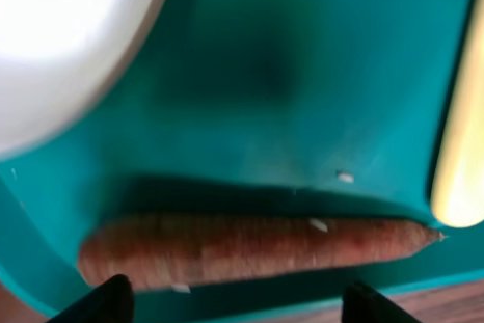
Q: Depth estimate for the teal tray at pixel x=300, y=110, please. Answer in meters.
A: I'd say 0.110 meters.
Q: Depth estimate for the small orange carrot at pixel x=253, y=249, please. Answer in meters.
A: I'd say 0.123 meters.
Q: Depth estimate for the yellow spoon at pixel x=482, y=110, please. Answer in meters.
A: I'd say 0.099 meters.
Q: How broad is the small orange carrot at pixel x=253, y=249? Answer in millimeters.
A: About 22 millimeters.
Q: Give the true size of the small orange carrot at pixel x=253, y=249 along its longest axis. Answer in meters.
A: Approximately 0.127 meters.
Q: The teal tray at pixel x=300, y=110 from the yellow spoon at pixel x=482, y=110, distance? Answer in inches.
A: Best guess: 2.1 inches.
